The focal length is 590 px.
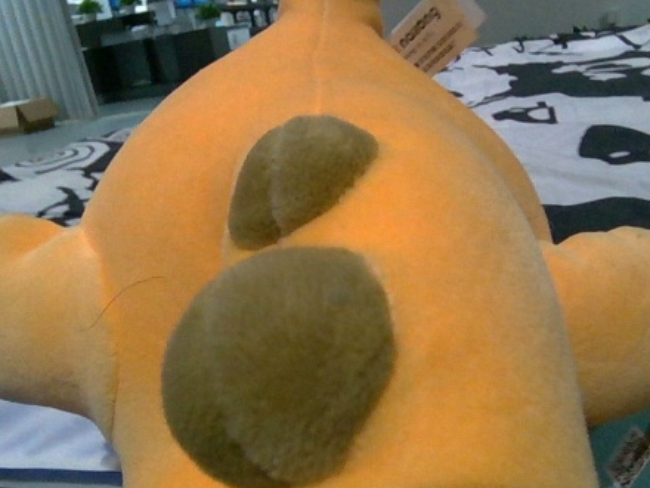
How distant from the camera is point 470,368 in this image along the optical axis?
0.057 meters

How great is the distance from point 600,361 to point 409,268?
0.216ft

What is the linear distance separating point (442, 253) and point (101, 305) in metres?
0.082

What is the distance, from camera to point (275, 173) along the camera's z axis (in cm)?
6.7

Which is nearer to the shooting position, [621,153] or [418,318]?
[418,318]

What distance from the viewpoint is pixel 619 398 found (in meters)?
0.111

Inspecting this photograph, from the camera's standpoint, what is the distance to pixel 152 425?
0.358 ft

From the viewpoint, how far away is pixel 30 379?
4.95 inches

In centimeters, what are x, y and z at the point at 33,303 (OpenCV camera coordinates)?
(-6.2, 1.3, 12.5)

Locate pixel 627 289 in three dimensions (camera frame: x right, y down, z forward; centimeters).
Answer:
(5.8, 0.9, 11.2)

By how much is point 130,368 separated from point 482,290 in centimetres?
7.9

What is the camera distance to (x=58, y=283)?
0.125 meters

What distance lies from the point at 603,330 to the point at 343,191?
6.7 centimetres

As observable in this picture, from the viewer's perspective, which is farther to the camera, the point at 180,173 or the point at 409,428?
the point at 180,173

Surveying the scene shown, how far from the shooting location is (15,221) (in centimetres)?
14.3

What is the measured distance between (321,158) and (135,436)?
7.1 centimetres

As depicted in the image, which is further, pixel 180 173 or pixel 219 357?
pixel 180 173

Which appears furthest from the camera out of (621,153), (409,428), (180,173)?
(621,153)

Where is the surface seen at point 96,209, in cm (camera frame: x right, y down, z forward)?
(-5.0, -0.8, 12.9)

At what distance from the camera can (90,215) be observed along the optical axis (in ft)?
0.430

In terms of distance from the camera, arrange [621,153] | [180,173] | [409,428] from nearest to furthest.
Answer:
[409,428] < [180,173] < [621,153]

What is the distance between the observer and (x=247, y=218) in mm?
68
